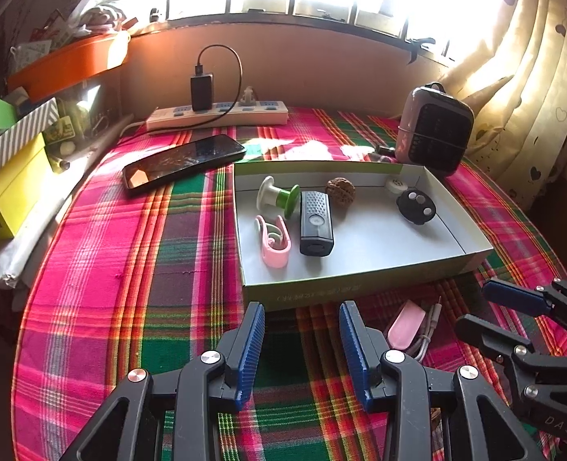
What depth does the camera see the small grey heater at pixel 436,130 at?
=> 29.8 cm
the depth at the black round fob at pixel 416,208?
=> 25.0 cm
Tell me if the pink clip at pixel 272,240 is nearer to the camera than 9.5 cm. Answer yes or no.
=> no
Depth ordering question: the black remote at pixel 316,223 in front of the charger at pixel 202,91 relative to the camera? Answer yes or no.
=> yes
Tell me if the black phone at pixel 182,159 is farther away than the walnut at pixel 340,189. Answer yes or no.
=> yes
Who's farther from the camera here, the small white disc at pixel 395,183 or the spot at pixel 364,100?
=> the spot at pixel 364,100
